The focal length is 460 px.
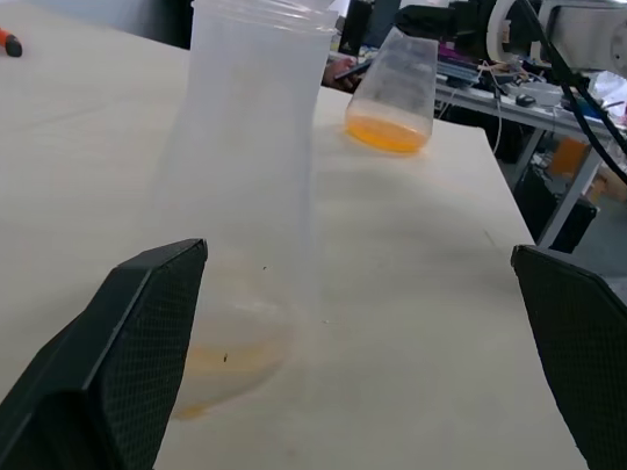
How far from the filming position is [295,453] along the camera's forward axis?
17.6cm

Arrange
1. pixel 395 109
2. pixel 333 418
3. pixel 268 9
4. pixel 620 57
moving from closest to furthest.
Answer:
pixel 268 9, pixel 333 418, pixel 620 57, pixel 395 109

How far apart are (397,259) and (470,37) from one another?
22.0cm

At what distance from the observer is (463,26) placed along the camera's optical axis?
392mm

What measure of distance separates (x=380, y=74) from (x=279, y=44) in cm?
37.5

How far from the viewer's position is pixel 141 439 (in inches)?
2.72

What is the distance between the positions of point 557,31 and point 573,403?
0.365 m

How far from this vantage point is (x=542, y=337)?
89 millimetres

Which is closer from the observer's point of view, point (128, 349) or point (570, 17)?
point (128, 349)

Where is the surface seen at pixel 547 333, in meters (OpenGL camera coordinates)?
(0.045, -0.019, -0.087)

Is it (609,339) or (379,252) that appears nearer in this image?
(609,339)

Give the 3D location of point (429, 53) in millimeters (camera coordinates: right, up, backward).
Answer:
(118, 186, -459)

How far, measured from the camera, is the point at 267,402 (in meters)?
0.195

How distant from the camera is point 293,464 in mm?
172

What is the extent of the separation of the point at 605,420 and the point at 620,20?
1.163ft

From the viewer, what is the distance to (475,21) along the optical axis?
1.259 feet

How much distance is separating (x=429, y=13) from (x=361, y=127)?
14.5 centimetres

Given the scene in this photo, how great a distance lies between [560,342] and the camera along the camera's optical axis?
8.1 cm

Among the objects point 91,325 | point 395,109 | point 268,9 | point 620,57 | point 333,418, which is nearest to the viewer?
point 91,325

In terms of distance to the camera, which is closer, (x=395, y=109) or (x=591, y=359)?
(x=591, y=359)

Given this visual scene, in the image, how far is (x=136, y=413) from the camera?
67 millimetres

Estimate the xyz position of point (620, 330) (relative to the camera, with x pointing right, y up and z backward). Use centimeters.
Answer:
(4.5, -1.4, -6.5)
